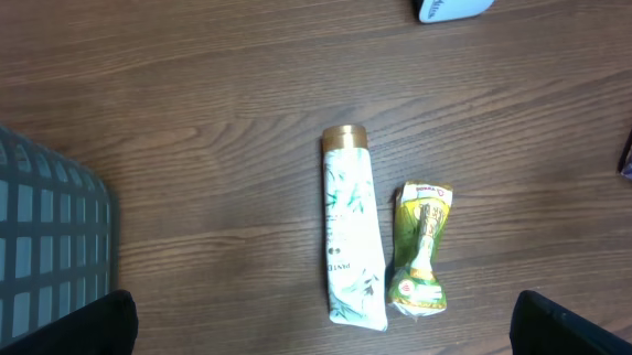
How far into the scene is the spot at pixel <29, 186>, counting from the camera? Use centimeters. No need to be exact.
24

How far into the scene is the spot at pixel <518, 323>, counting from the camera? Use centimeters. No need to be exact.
8

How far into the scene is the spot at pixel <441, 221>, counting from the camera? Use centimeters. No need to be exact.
36

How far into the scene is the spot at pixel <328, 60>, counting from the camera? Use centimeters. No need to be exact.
43

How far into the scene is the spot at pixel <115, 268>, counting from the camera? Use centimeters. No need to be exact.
38

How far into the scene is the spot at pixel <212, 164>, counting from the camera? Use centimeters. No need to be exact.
41

